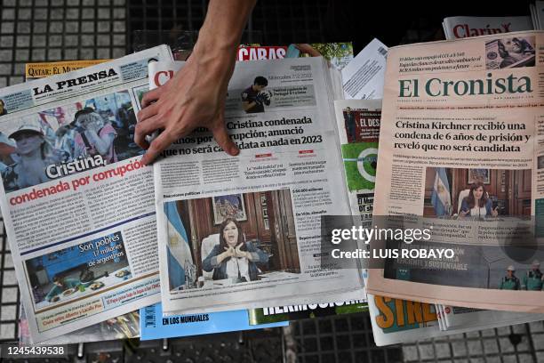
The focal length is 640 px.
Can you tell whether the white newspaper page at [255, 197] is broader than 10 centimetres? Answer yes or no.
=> yes
